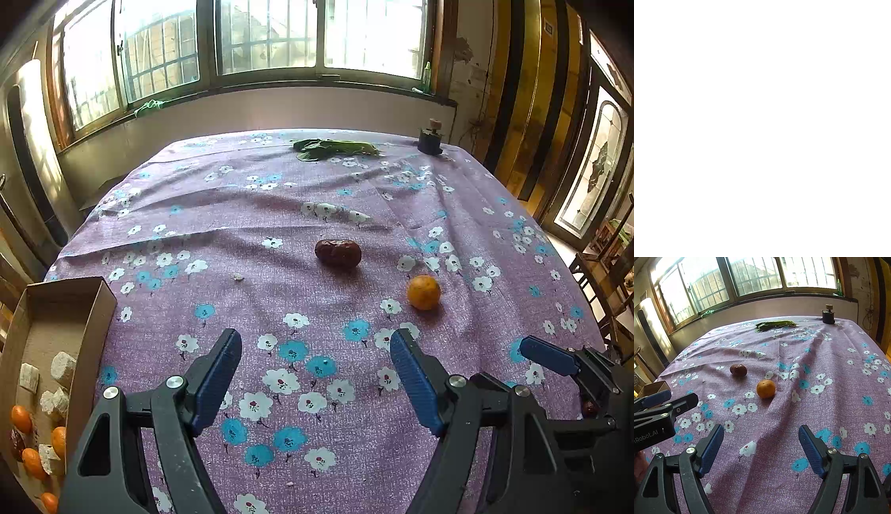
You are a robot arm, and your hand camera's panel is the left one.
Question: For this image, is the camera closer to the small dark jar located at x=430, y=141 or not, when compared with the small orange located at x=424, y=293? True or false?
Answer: false

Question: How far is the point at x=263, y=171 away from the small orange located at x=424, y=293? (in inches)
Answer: Roughly 13.8 inches in a straight line.

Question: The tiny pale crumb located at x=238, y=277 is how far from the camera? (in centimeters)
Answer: About 24.1 centimeters.

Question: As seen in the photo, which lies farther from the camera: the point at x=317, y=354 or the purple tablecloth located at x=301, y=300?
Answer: My answer is the purple tablecloth located at x=301, y=300.

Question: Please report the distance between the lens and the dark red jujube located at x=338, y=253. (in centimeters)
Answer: Close to 23.9 centimeters.

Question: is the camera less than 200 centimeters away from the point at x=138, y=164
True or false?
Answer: true

